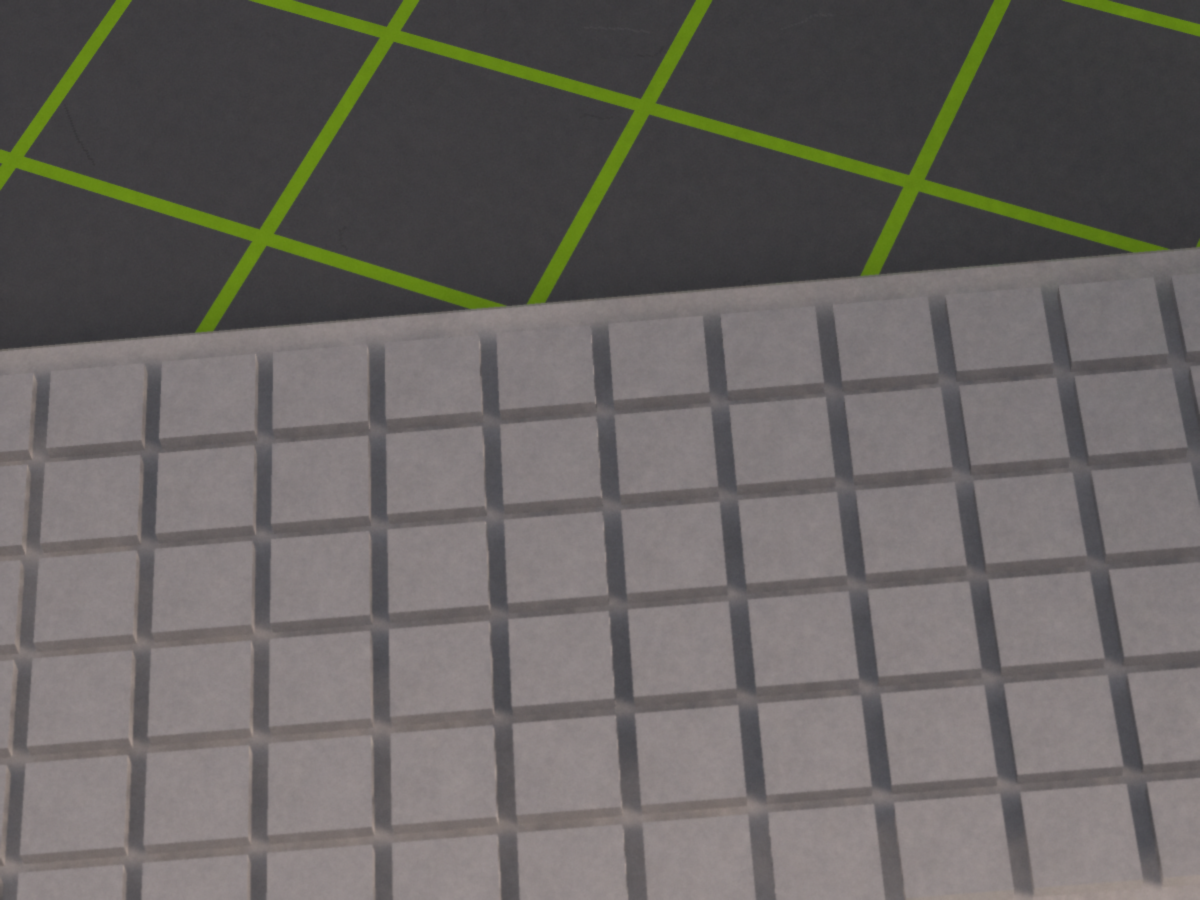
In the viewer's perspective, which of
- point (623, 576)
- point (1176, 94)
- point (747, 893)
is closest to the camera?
point (747, 893)

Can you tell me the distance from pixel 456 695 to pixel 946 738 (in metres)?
0.076

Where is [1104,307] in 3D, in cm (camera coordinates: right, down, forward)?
(8.4, -2.4, 50.6)

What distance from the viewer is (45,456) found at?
50.7 centimetres

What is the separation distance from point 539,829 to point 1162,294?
143mm

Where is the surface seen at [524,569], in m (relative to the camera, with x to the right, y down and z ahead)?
(-0.012, 0.019, 0.484)

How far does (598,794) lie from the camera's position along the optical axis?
460mm

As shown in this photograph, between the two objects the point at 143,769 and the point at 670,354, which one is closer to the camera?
the point at 143,769

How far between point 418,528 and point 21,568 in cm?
6.5

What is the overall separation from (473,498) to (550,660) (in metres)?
0.034

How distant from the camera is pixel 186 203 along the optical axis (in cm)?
55.5

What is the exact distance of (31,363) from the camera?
51.9 cm

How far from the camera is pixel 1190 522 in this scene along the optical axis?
48.0 centimetres

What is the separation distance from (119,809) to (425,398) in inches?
3.46

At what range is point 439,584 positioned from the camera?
1.587ft

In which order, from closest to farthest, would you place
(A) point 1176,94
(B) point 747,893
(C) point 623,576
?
(B) point 747,893
(C) point 623,576
(A) point 1176,94

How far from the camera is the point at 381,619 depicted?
0.484 metres

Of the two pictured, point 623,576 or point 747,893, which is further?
point 623,576

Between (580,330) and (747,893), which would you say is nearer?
(747,893)

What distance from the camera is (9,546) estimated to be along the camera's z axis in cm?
49.4

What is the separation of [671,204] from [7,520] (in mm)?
133

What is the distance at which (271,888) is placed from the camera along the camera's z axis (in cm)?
45.5

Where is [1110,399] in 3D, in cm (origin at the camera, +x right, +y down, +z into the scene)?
(8.4, -0.8, 49.5)
